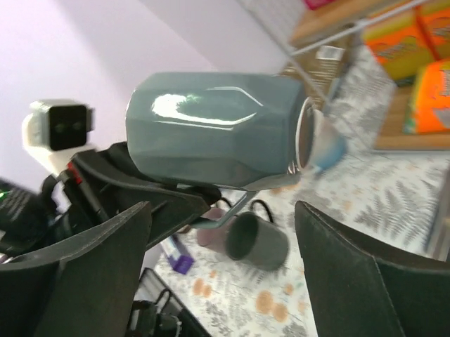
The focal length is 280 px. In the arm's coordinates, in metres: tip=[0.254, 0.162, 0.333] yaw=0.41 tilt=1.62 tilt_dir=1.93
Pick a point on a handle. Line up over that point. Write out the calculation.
Handle: at (200, 222)
Where the gripper would land: (436, 324)
Offset right in the picture ≈ -0.060 m
Offset up in the picture ≈ 0.034 m
Picture right, in the arm's axes = (cos(yaw), sin(yaw)) = (cos(0.41), sin(0.41)) = (0.917, 0.399)
Picture up, in the arm's axes = (-sin(yaw), cos(yaw)) = (-0.399, 0.917)
Move = offset right · picture right + offset up · picture up = -0.060 · (0.917, 0.399) + 0.034 · (-0.399, 0.917) = (-0.069, 0.007) m
New position = tip + move = (0.254, 0.162) + (-0.069, 0.007) = (0.185, 0.169) m
Length of the move = √((-0.069)² + 0.007²) = 0.069 m
Lined up to begin with (within 0.02 m)? 0.069 ≥ 0.02, so no
